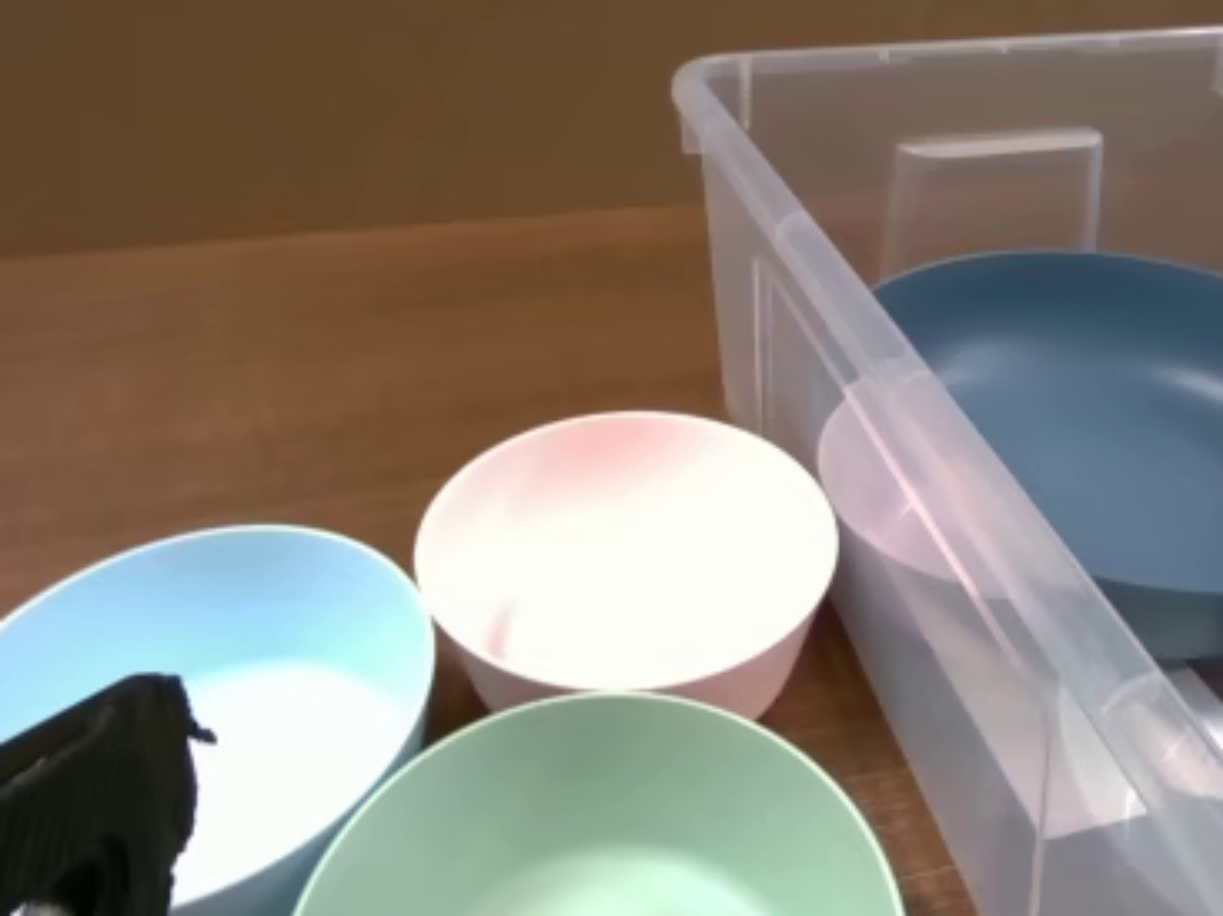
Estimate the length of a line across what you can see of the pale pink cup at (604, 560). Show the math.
Physical span ≈ 11.7 cm
Edges: (415, 553), (833, 569)
Span in pixels = sqrt((833 - 415)^2 + (569 - 553)^2) = 418 px
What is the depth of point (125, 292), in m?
0.532
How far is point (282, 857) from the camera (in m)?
0.223
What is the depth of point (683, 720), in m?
0.251
